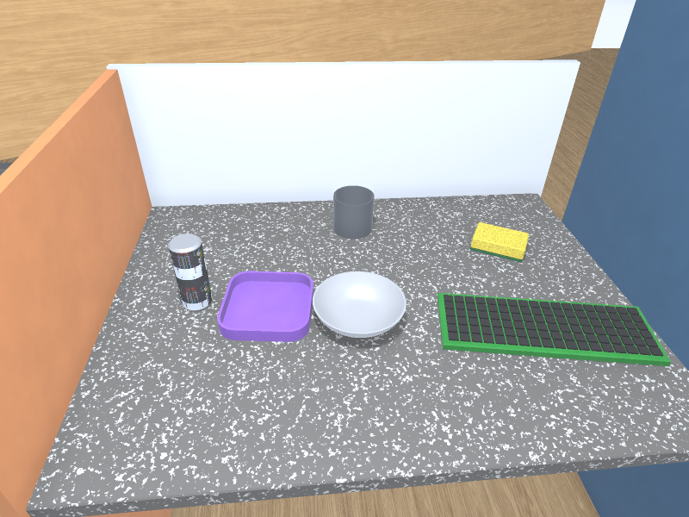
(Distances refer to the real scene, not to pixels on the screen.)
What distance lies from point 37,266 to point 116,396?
21.8 cm

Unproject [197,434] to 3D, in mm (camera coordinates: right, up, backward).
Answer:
(-201, -241, -665)

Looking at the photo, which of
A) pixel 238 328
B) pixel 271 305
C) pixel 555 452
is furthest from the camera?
pixel 271 305

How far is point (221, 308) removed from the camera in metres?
0.834

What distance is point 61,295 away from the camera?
27.23 inches

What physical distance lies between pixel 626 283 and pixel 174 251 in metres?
0.931

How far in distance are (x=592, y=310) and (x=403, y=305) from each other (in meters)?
0.337

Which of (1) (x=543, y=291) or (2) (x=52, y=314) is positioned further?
(1) (x=543, y=291)

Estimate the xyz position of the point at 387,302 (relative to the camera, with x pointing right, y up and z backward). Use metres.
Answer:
(0.076, -0.078, -0.869)

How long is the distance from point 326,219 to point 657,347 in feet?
2.225

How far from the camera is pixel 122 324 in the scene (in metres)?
0.831

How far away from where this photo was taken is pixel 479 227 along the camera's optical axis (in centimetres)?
103.8

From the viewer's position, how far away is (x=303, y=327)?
801 millimetres

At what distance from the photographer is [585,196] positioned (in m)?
1.195

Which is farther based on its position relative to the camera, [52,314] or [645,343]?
[645,343]

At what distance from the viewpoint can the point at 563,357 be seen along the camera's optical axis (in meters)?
0.783

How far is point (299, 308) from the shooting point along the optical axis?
0.868 metres

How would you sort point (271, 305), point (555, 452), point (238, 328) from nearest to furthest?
point (555, 452), point (238, 328), point (271, 305)

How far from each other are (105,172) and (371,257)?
523 millimetres

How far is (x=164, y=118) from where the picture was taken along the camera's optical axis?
1023mm

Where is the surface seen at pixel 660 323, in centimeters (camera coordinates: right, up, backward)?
(62.6, -12.9, -96.4)

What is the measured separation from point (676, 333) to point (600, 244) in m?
0.282

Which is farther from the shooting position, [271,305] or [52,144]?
[271,305]
